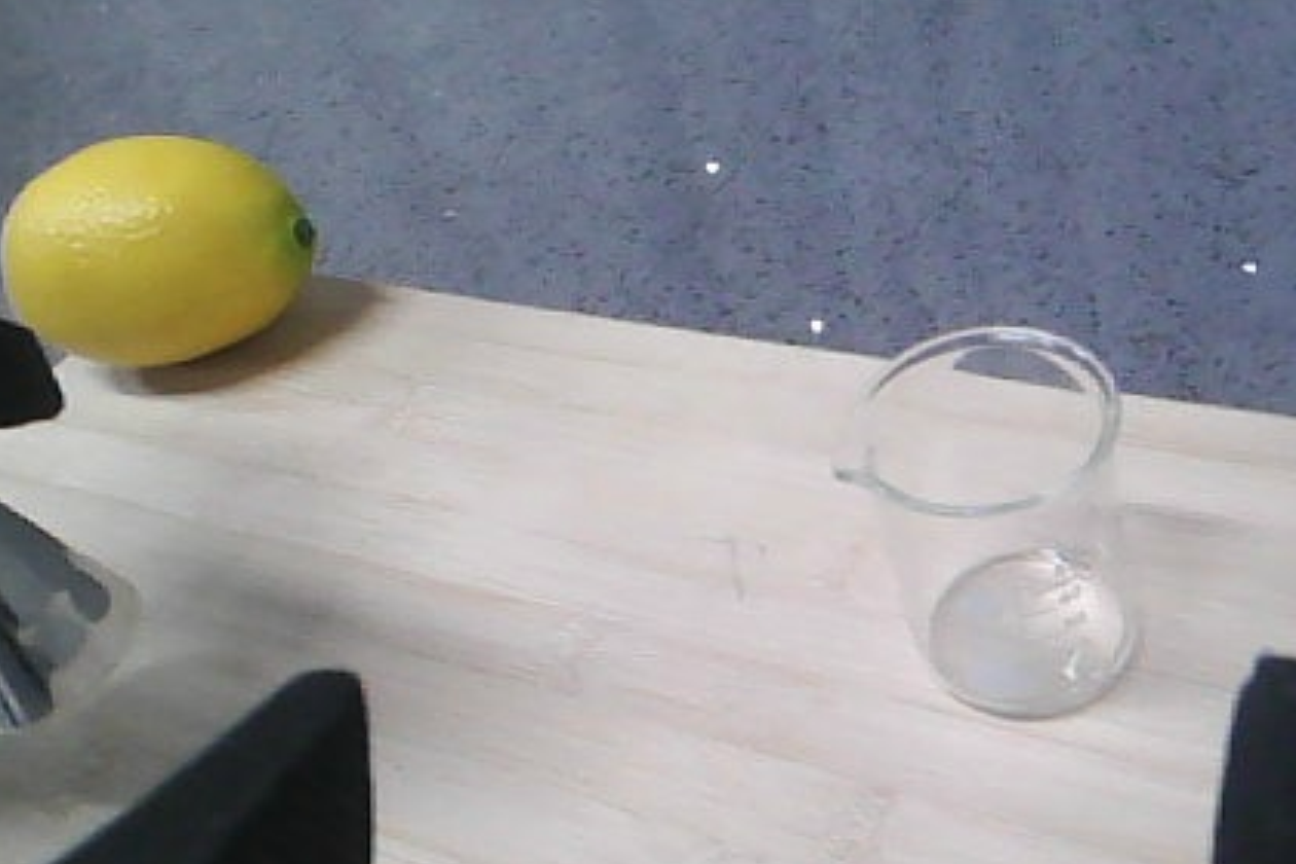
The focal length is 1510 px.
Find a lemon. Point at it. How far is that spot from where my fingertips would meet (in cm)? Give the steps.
Where the fingertips would meet: at (825, 769), depth: about 11.7 cm
Lemon: at (158, 251), depth: about 40.6 cm
Ahead = object depth - fingertip depth = 40.6 - 11.7 = 28.9 cm
Right of the fingertips: about -17.7 cm
Down from the fingertips: about -6.1 cm
Total distance = sqrt(ahead^2 + right^2 + down^2) = sqrt(28.9^2 + (-17.7)^2 + (-6.1)^2) = 34.4 cm
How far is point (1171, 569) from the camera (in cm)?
31.2
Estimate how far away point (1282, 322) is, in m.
0.392
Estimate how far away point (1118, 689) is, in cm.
29.2
